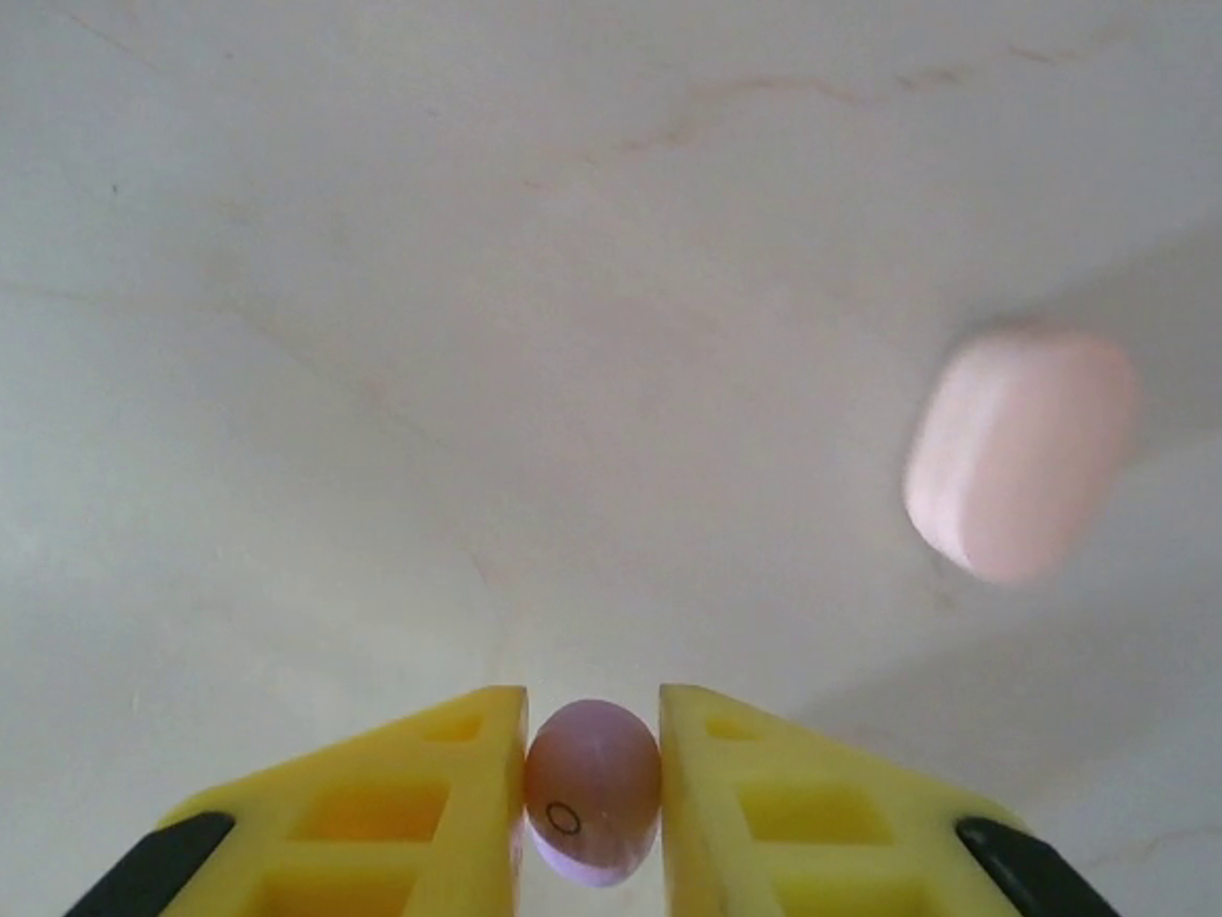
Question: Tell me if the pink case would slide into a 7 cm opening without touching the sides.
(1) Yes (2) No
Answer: 1

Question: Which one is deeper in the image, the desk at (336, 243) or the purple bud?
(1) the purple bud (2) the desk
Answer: 2

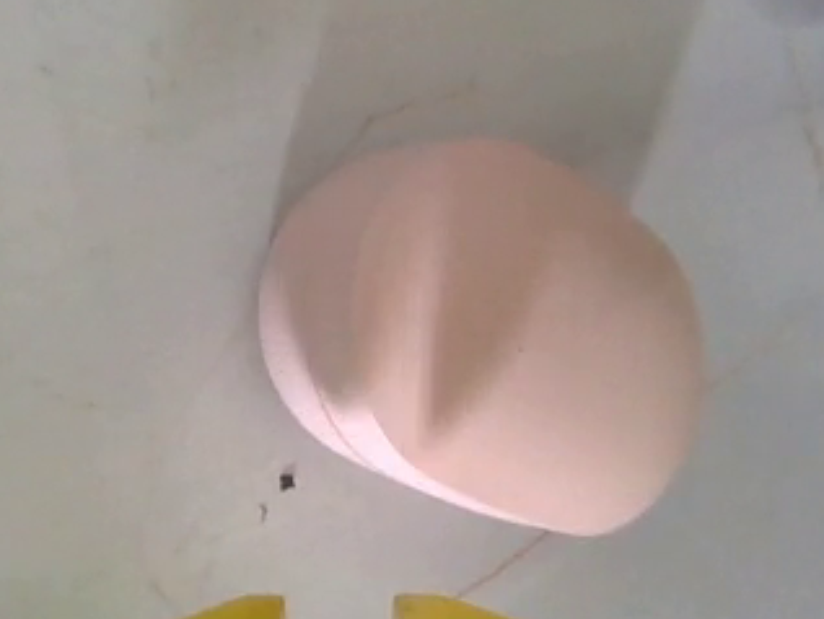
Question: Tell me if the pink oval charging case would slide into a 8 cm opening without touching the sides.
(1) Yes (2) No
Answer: 1

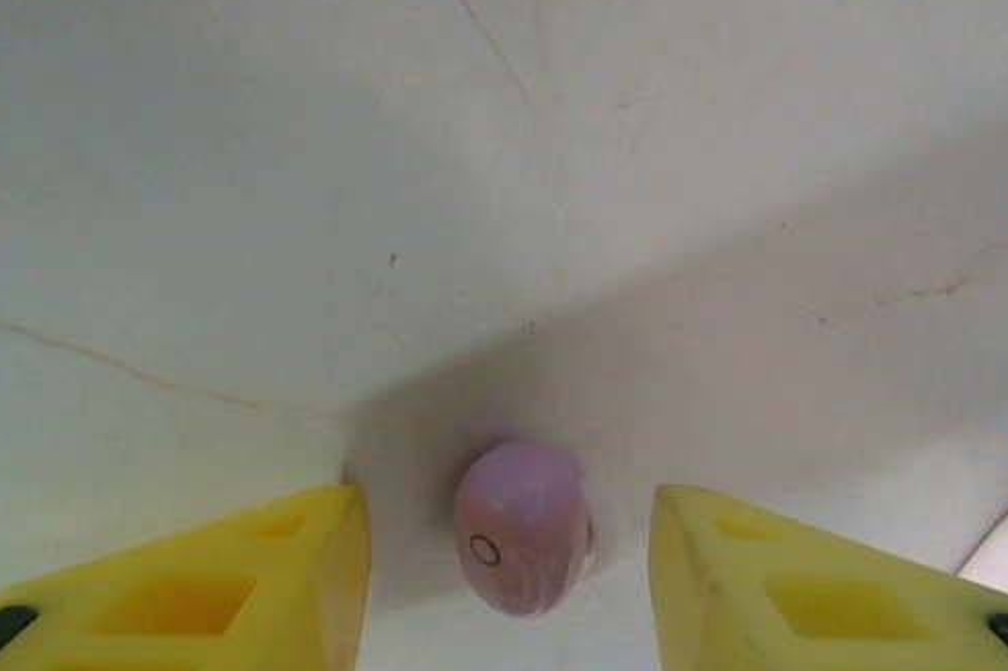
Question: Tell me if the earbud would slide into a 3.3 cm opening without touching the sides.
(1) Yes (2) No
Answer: 1

